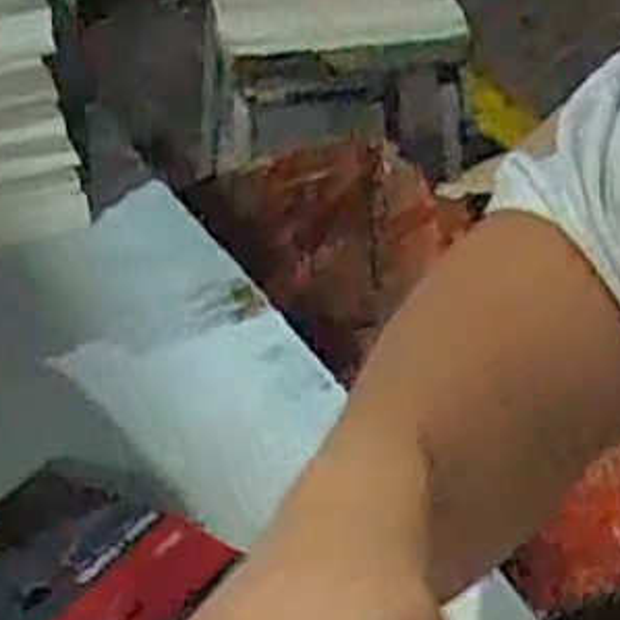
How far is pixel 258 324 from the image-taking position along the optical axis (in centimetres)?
53.8

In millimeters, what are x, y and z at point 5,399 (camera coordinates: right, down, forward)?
(-121, 35, 488)

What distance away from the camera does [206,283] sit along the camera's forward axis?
1.872 ft

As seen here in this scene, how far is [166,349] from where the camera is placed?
0.528m

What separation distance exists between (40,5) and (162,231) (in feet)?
0.391

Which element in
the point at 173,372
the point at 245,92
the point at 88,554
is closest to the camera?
the point at 88,554

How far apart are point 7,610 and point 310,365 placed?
0.596 feet

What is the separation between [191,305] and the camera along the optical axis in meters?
0.553

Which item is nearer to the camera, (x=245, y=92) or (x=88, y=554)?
(x=88, y=554)

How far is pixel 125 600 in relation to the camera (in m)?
0.374

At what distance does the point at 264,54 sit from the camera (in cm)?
111.9

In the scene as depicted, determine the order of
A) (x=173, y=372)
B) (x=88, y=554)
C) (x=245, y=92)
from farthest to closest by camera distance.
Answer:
(x=245, y=92)
(x=173, y=372)
(x=88, y=554)

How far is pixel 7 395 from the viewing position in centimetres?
49.1

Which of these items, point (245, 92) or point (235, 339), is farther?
point (245, 92)

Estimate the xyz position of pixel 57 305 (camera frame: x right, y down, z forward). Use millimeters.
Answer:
(-117, -2, 573)

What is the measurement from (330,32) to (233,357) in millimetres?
686

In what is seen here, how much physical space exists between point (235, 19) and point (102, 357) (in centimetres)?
75.4

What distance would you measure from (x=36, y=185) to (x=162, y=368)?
0.126m

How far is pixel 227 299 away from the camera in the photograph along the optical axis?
0.559 meters

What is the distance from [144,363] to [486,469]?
0.275 meters

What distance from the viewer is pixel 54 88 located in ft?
1.872

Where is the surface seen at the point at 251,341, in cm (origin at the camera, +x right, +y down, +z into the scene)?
(-2.5, 1.4, 53.1)
